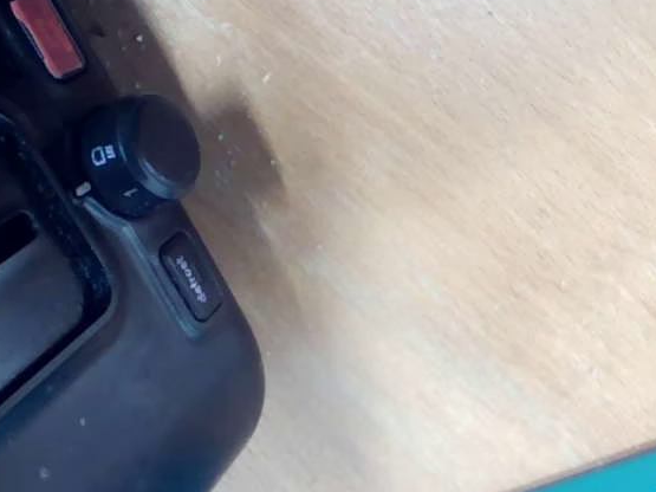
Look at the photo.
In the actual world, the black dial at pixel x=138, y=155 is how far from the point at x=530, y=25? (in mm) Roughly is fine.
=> Straight line: 115 millimetres.
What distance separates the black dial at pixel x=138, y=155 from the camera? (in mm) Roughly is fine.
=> Approximately 248 millimetres.
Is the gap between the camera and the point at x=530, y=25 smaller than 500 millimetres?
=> Yes
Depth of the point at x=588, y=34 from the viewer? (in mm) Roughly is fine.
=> Close to 251 millimetres.
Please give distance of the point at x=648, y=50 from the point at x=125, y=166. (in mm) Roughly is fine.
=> It's about 145 millimetres.
